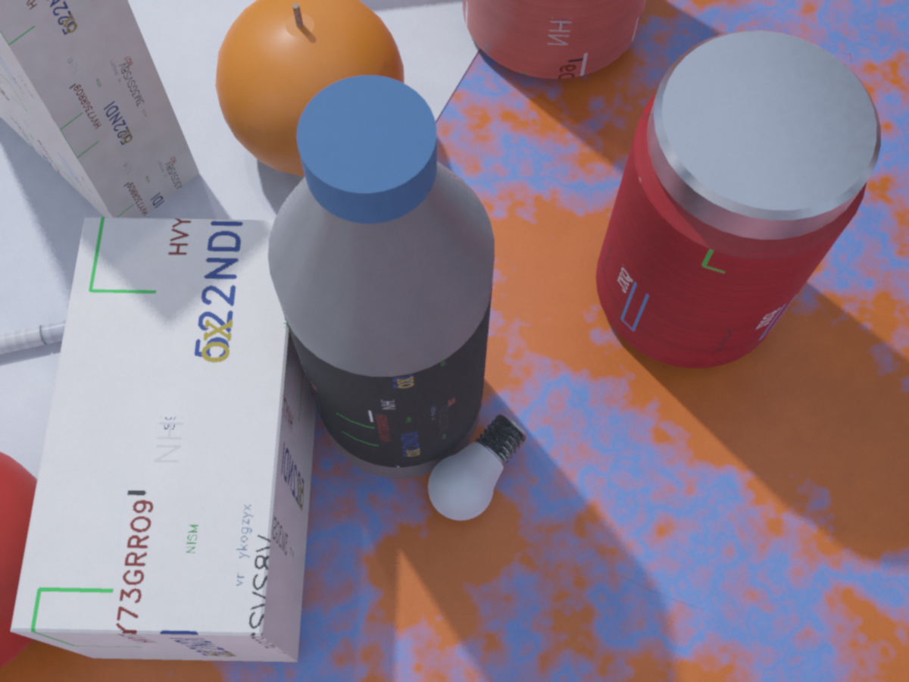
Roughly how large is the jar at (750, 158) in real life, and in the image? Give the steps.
Real size ≈ 12.3 cm
Endpoints: (637, 349), (818, 46)
Size in pixels = √((818 − 637)² + (349 − 46)²) = 353 px
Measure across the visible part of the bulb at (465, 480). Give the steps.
Real size ≈ 4.0 cm
Endpoints: (437, 510), (519, 427)
Size in pixels = √((519 − 437)² + (510 − 427)²) = 117 px
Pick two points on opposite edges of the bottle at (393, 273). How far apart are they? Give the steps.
Real size ≈ 5.7 cm
Endpoints: (283, 312), (494, 238)
Size in pixels = √((494 − 283)² + (312 − 238)²) = 224 px
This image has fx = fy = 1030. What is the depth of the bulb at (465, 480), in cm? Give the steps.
Depth = focal length × real size / size in pixels = 1030 × 4.0 / 117 = 35.2 cm
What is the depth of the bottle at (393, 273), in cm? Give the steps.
Depth = focal length × real size / size in pixels = 1030 × 5.7 / 224 = 26.2 cm
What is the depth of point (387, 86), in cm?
22.5
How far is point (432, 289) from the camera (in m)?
0.249
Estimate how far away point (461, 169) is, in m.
0.418
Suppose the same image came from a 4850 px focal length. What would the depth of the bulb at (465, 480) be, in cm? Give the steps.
Depth = focal length × real size / size in pixels = 4850 × 4.0 / 117 = 165.8 cm
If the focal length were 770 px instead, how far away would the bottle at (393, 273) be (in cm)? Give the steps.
Depth = focal length × real size / size in pixels = 770 × 5.7 / 224 = 19.6 cm
